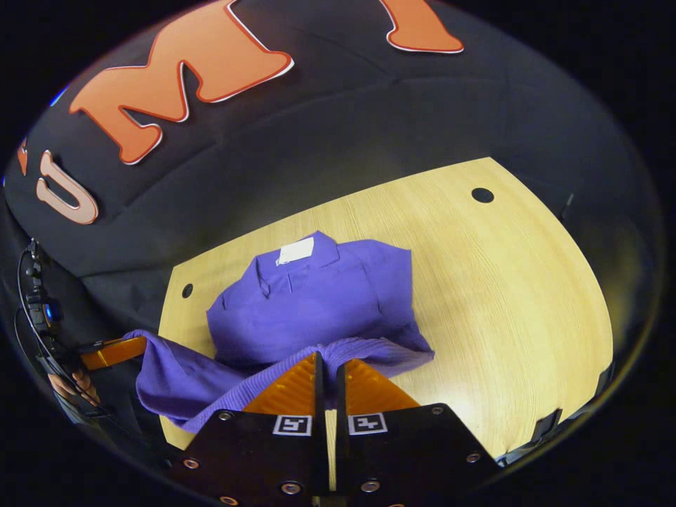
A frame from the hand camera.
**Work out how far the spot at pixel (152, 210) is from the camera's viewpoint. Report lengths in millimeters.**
380 millimeters, roughly.

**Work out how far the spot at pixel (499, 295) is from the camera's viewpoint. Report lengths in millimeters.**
303 millimeters, roughly.

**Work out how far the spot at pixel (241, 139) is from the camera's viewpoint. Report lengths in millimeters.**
310 millimeters, roughly.

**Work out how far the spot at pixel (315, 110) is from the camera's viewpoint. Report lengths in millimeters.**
295 millimeters, roughly.

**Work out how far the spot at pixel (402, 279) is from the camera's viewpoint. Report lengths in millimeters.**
369 millimeters, roughly.

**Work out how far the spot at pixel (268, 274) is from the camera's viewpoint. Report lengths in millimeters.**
474 millimeters, roughly.

